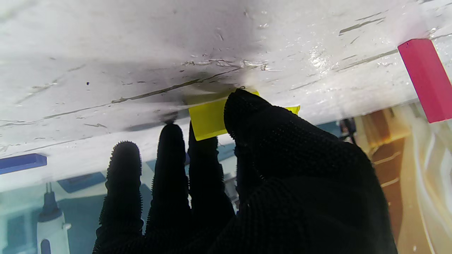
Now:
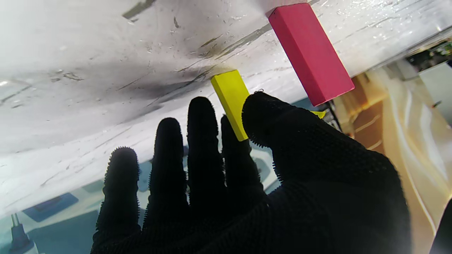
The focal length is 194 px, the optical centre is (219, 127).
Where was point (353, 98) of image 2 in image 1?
[375, 130]
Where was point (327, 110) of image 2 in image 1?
[349, 138]
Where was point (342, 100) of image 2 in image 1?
[364, 131]
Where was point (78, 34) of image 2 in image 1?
[308, 38]
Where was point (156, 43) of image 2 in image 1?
[327, 52]
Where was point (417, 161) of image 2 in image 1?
[433, 206]
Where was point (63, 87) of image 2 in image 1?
[250, 73]
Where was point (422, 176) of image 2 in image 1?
[436, 223]
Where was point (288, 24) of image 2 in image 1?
[418, 54]
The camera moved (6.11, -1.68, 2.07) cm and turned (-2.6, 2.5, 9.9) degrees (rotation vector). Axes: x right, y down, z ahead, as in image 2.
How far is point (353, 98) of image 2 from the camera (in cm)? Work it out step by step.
Same point in image 1: (375, 130)
Lens distortion: small
Without the rotation = (375, 130) rotated by (2.6, -2.5, -9.9) degrees = (360, 96)
Disparity in x = 360 − 353 = 7 px, too small to triangulate
Depth by eye ≈ 118.8 cm
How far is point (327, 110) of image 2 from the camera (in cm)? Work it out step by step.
Same point in image 1: (349, 138)
Lens distortion: small
Without the rotation = (349, 138) rotated by (2.6, -2.5, -9.9) degrees = (336, 108)
Disparity in x = 336 − 327 = 9 px, too small to triangulate
Depth by eye ≈ 104.4 cm
